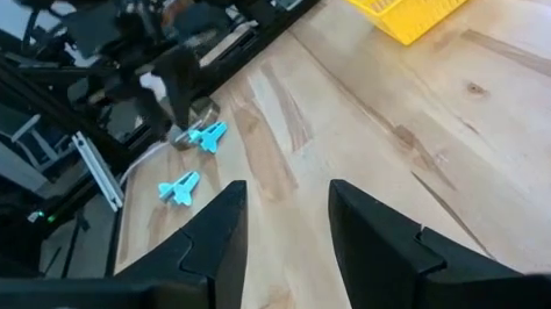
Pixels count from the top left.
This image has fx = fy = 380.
Give me the depth of the spot at 102,9. Round it.
33 centimetres
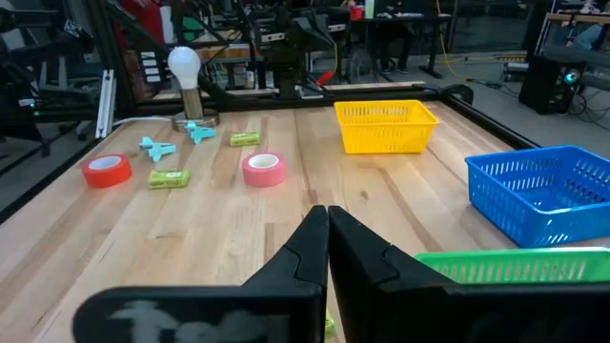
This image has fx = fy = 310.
Give me the depth of the spot at 273,204. Round it.
39 centimetres
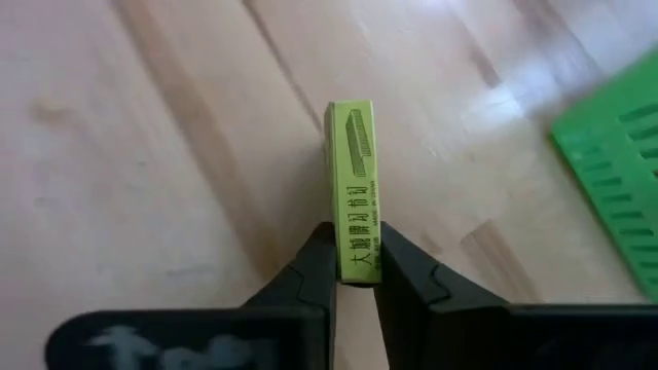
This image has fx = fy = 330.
Give me the depth of the spot at 451,26. Round it.
15 centimetres
